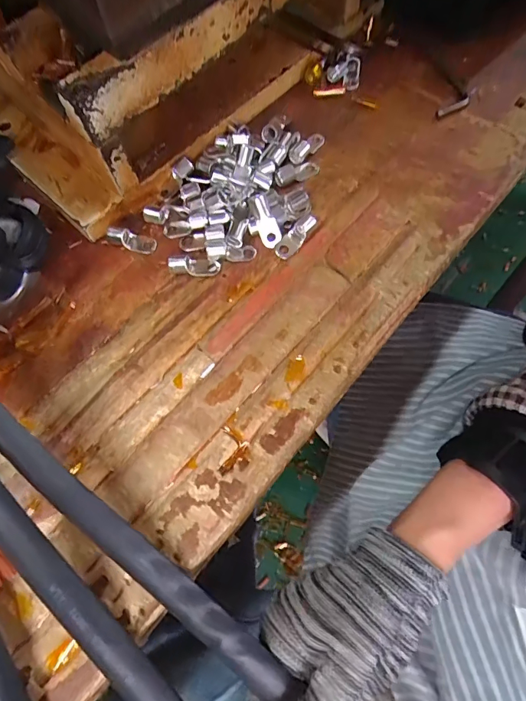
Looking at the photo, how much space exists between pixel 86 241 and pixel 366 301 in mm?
189

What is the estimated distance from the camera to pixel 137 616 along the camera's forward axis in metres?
0.205

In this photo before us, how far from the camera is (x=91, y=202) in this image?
0.951 feet

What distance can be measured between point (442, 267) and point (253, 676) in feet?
0.794

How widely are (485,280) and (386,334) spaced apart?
903 mm

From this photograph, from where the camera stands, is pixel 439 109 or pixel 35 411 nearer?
pixel 35 411

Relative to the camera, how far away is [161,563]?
20.2 centimetres

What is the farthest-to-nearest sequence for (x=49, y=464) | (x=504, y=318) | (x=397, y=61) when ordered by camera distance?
(x=504, y=318)
(x=397, y=61)
(x=49, y=464)

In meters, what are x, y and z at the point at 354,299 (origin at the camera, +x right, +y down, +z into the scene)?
(0.055, -0.030, 0.261)

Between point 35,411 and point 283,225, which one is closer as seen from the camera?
point 35,411

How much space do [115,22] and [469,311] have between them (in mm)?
390

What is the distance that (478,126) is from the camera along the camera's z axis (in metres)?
0.302

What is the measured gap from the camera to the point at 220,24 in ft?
0.855

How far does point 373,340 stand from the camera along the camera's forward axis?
250 millimetres

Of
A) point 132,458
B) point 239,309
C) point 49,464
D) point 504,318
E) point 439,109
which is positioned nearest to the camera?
point 49,464

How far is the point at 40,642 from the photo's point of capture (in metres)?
0.202

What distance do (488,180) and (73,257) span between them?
277 mm

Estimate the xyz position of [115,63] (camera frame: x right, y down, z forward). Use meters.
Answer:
(-0.079, -0.154, 0.234)

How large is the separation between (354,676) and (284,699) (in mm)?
39

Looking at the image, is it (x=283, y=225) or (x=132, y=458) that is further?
(x=283, y=225)

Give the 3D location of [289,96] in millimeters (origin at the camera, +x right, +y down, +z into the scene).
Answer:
(19, -185, 319)

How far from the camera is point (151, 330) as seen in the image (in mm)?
266

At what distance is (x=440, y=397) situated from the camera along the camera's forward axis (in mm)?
430
